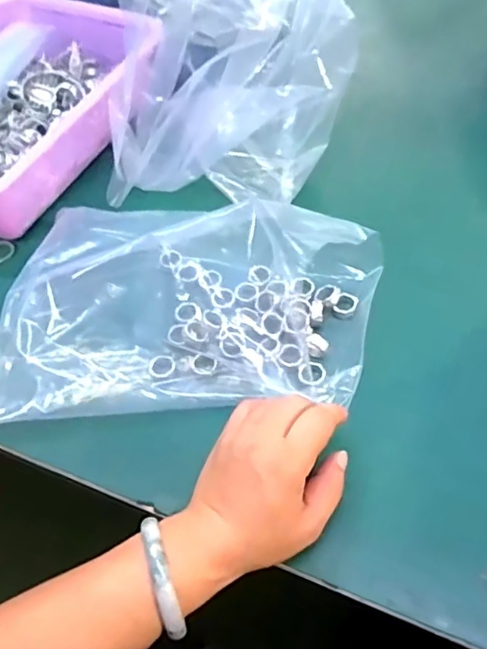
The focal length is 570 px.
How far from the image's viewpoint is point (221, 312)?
1.512ft

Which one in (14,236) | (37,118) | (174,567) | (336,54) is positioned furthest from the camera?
(37,118)

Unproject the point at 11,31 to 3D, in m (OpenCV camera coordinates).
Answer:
(-0.250, -0.317, 0.634)

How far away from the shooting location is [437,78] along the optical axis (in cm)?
63.3

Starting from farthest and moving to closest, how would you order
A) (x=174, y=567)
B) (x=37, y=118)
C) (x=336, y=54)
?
(x=37, y=118)
(x=336, y=54)
(x=174, y=567)

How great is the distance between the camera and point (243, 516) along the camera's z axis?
0.323 metres

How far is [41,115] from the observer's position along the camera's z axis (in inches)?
22.92

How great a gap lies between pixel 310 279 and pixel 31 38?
42.1 centimetres

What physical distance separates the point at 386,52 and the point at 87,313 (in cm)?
46.9

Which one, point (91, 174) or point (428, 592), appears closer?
point (428, 592)

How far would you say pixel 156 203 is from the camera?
0.558 meters

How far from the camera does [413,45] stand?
0.677 metres

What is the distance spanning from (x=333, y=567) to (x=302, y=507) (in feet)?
0.153

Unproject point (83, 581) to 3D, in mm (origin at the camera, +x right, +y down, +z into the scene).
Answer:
(-88, 142, 318)

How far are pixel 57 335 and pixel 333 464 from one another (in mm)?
241

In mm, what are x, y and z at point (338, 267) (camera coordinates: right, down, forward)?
(79, -48, 475)

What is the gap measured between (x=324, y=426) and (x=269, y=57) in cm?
30.0

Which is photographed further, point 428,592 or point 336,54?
point 336,54

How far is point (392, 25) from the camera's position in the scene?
708 mm

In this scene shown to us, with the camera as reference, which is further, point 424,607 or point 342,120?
point 342,120

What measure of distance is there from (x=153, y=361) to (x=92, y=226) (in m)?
0.145

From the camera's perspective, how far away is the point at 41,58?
24.66 inches

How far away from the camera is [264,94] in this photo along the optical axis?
0.473m
